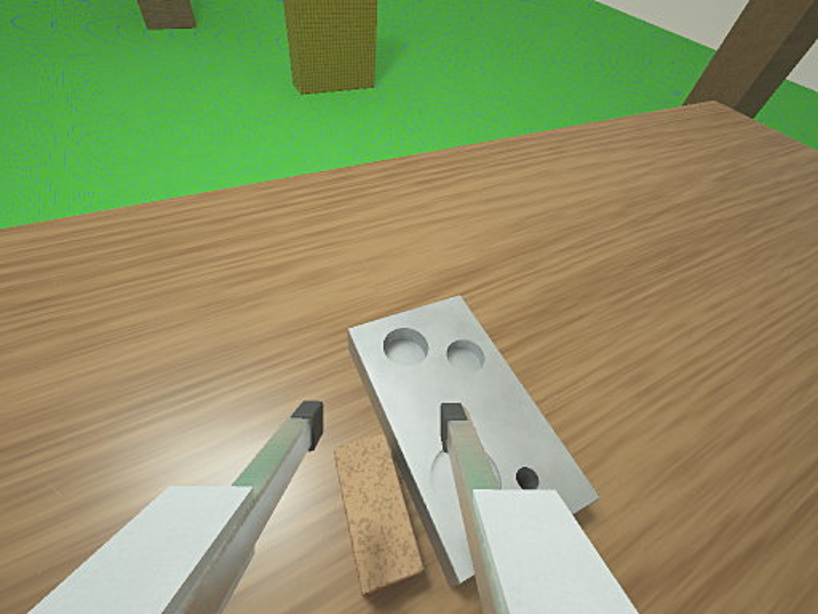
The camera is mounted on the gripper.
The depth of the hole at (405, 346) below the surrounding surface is 1.8 cm.
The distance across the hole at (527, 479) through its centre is 1.6 cm.
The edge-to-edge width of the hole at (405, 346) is 3.8 cm.
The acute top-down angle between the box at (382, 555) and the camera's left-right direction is 72 deg.
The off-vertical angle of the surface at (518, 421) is 90 deg.
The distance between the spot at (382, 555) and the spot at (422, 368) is 12.7 cm.
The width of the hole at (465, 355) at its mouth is 3.2 cm.
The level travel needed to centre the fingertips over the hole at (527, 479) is 10.4 cm.
